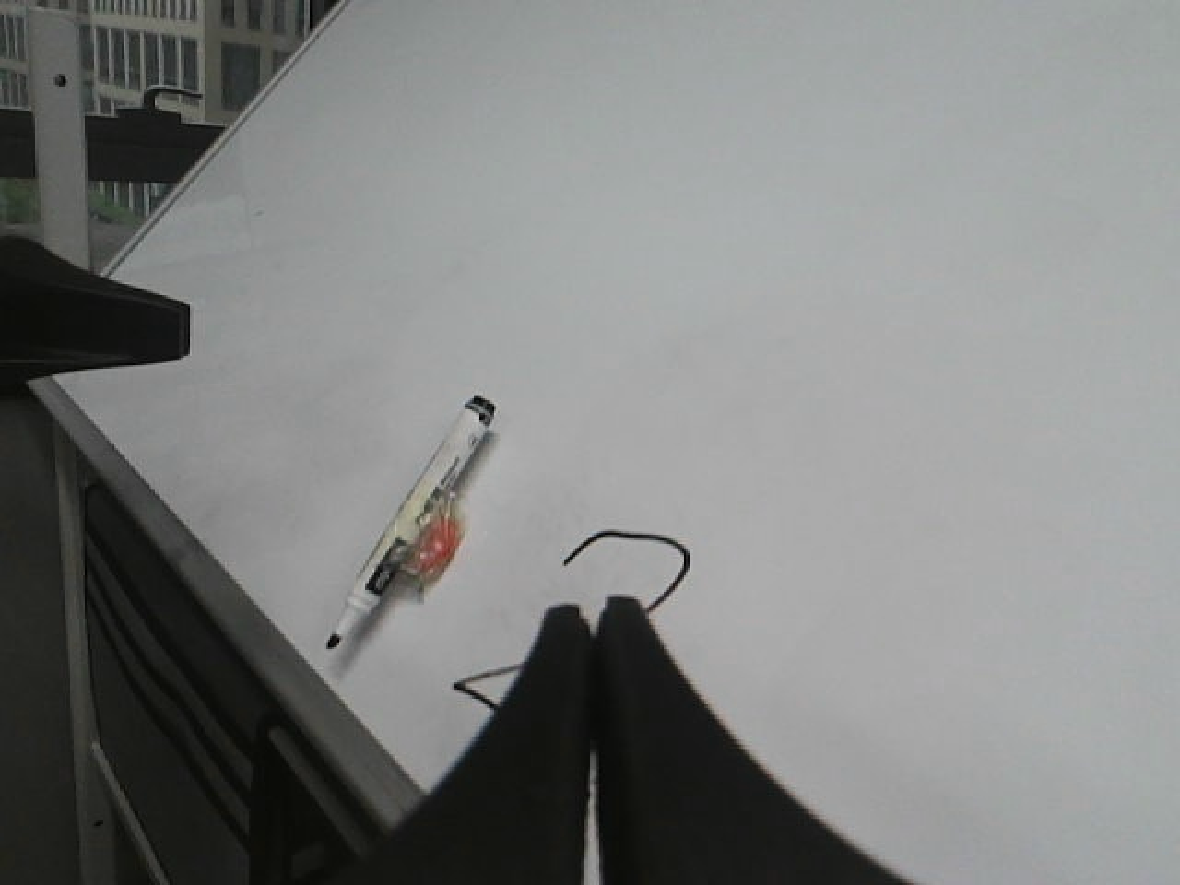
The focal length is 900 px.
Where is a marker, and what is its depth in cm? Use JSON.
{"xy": [465, 437], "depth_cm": 43.3}
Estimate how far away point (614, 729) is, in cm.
8.4
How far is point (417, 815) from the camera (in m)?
0.068
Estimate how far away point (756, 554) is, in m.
0.352
